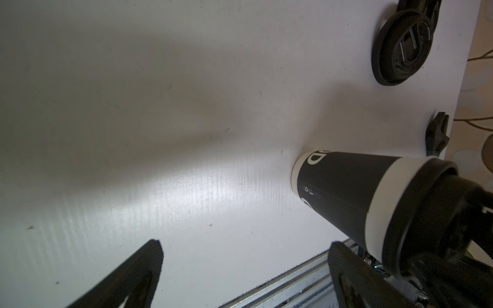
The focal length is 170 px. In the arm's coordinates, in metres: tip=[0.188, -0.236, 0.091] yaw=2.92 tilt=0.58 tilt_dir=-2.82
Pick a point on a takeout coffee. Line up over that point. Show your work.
Takeout coffee: pixel (346, 192)
Spot straight below the gripper: (202, 196)
Offset right in the picture ≈ 0.098 m
Offset up in the picture ≈ 0.013 m
Picture right, in the arm's axes = (cos(yaw), sin(yaw)) = (cos(2.92), sin(2.92)) = (-0.976, 0.220)
Picture up, in the arm's axes = (-sin(yaw), cos(yaw)) = (-0.220, -0.976)
Move = offset right × picture right + offset up × picture up = 0.098 × (-0.976, 0.220) + 0.013 × (-0.220, -0.976) = (-0.099, 0.009) m
Goal = tip + move = (0.188, -0.236) + (-0.099, 0.009) = (0.089, -0.227) m
Length of the move = √((-0.099)² + 0.009²) = 0.099 m
Lined up already (within 0.02 m)? 0.099 ≥ 0.02, so no
